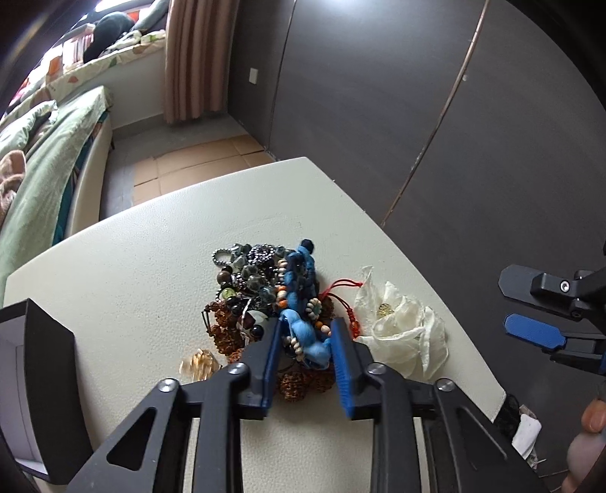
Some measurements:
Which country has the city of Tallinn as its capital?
Estonia
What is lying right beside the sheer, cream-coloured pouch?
A pile of beaded jewellery
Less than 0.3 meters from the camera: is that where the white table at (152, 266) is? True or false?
true
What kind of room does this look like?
It looks like a bedroom with a bed and dark grey walls.
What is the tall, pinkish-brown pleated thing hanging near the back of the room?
A curtain
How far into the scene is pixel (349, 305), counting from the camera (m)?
0.173 meters
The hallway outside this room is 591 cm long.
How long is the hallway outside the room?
591 cm
